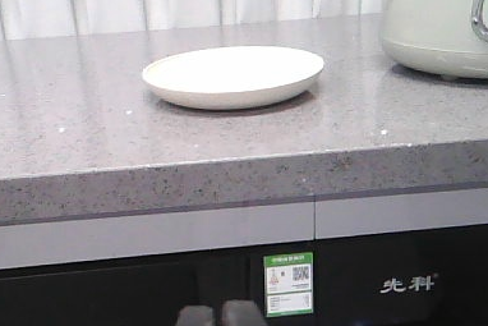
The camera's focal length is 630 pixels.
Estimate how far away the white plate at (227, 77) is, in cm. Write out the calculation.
True span ≈ 18.9 cm
Endpoints: (142, 77), (316, 77)
Span in the image = 316 − 142 = 174 px
Distance = focal length × true span / span in the image = 630 × 18.9 / 174 = 68.4 cm
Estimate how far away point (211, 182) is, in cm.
52.3
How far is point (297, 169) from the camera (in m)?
0.523
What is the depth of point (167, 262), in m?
0.560
